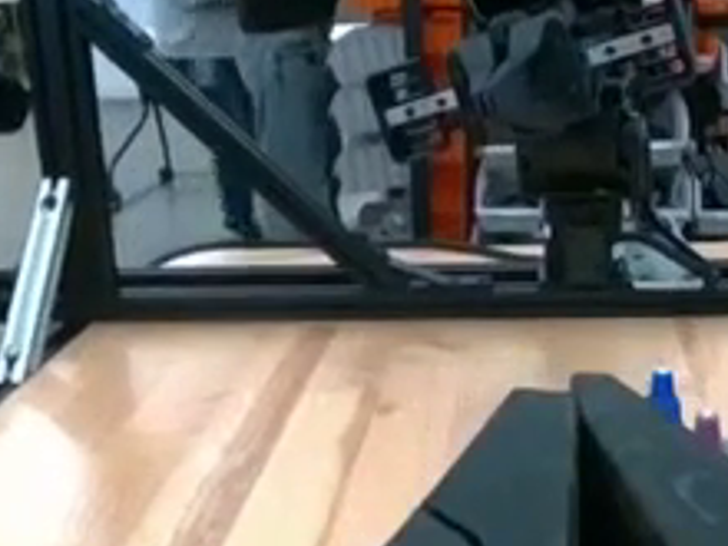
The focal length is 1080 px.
Compare the depth of the surface at x=713, y=4 and the surface at x=670, y=14; which is closer to the camera? -> The surface at x=670, y=14.
Would you say the surface at x=249, y=398 sits under 100 centimeters away from the camera? Answer yes or no. -> Yes
Is the surface at x=557, y=1 farther from the camera than the surface at x=28, y=87? Answer yes or no. -> No
I want to know how far the surface at x=299, y=428 is from the camera. In cm, please. -> It's about 60.6 centimeters away.
Straight-line distance, the surface at x=299, y=428 to the surface at x=564, y=359? In cm, please. -> I get 17.7 centimeters.
What's the camera depth reading for the surface at x=564, y=359? In cm, please. -> The camera is 67.1 centimeters from the surface at x=564, y=359.
How much is the distance from the surface at x=670, y=14 to the surface at x=28, y=87? In cm, please. -> Around 45.8 centimeters.
The surface at x=557, y=1 to the surface at x=249, y=398, how far? In cm, please. -> Looks like 29.2 centimeters.
